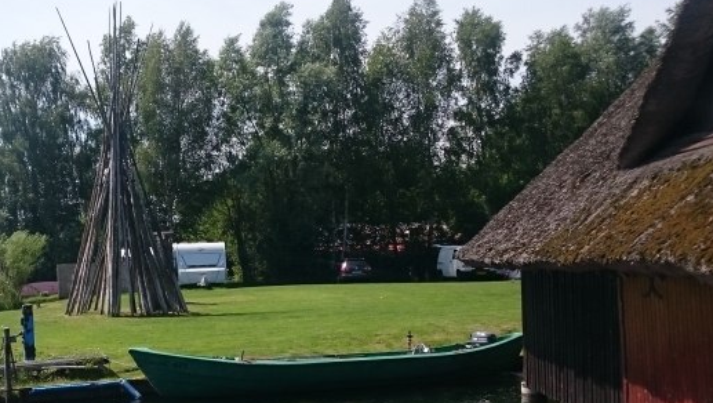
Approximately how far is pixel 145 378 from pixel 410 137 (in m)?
36.7

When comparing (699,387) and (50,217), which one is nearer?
(699,387)

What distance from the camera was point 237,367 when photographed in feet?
65.6

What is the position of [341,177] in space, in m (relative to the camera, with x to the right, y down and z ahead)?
(-0.84, -1.28, 54.46)

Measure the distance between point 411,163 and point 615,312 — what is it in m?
41.2

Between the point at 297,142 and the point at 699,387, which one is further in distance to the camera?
the point at 297,142

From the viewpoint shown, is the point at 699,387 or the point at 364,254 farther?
the point at 364,254

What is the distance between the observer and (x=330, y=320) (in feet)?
95.6

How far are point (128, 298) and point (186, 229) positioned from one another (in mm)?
20444

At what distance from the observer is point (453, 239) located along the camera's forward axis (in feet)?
183

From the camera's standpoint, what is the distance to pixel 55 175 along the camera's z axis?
56877 millimetres

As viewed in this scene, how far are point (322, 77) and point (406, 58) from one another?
5463 millimetres

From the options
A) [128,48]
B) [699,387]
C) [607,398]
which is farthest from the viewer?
[128,48]

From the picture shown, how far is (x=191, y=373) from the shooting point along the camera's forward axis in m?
19.9

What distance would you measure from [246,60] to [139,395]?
121 ft

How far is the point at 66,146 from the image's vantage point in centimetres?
5763

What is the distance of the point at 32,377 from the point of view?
69.3ft

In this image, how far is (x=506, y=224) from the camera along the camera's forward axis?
1798 centimetres

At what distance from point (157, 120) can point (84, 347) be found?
98.1ft

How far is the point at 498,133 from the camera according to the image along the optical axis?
184 ft

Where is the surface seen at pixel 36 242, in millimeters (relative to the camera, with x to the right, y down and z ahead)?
(-15063, 1904, 46883)

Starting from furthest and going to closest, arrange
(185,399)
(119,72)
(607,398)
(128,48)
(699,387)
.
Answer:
1. (128,48)
2. (119,72)
3. (185,399)
4. (607,398)
5. (699,387)

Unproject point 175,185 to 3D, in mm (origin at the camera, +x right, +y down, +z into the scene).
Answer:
(-9652, -859, 53978)
